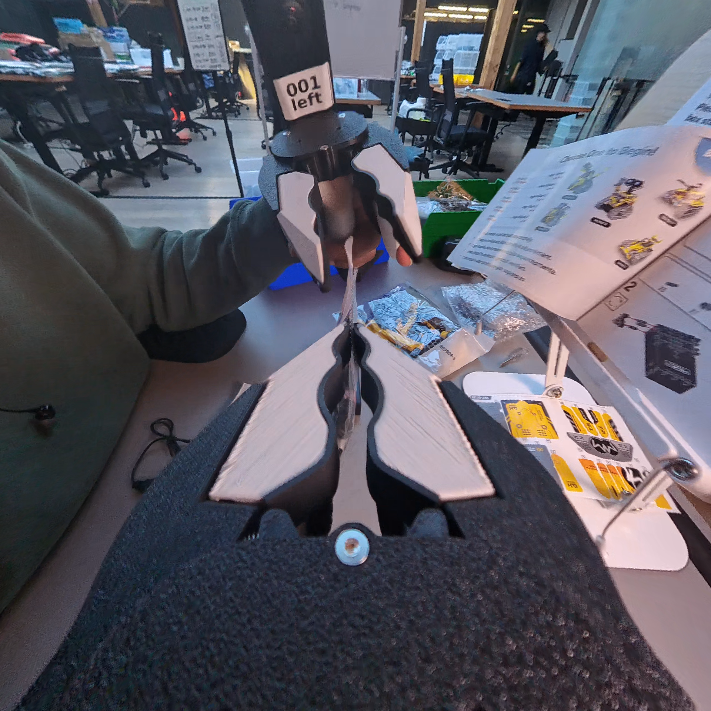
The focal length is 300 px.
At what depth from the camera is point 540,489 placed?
0.07m

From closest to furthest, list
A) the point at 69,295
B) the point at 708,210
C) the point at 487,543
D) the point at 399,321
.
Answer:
1. the point at 487,543
2. the point at 708,210
3. the point at 69,295
4. the point at 399,321

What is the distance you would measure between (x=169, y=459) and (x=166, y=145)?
5.49m

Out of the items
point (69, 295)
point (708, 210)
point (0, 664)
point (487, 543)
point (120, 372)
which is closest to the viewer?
point (487, 543)

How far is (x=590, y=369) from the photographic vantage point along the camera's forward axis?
0.693 ft

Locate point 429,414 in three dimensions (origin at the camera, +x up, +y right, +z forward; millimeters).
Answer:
(-17, 21, 84)

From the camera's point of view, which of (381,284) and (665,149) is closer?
(665,149)

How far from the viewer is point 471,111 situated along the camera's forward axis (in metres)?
3.00

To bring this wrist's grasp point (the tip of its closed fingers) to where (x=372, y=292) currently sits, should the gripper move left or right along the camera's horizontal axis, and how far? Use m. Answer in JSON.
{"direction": "right", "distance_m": 0.033}

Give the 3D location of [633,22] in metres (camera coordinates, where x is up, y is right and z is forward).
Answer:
(4.128, 3.436, 3.693)

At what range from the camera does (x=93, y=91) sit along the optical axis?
8.235ft

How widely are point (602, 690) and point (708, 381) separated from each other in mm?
210

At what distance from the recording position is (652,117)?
24.3 cm

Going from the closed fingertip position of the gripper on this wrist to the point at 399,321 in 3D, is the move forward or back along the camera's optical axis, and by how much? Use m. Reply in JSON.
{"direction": "forward", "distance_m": 0.296}

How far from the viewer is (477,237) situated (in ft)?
1.00

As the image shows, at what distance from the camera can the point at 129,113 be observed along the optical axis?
2.86m

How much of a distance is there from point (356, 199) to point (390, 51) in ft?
8.28

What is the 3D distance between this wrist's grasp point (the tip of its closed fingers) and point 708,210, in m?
0.23

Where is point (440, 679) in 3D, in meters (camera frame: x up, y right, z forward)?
(-0.042, 0.011, 0.039)

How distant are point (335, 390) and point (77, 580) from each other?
0.32 metres

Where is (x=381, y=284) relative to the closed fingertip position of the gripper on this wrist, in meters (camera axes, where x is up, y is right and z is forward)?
(0.124, 0.051, 0.434)

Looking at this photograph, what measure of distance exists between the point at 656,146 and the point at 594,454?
28.9cm

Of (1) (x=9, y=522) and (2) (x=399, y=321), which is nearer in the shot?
(1) (x=9, y=522)

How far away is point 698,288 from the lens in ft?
0.59

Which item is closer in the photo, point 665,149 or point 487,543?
point 487,543

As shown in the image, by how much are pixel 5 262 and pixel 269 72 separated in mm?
272

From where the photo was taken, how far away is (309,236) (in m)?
0.17
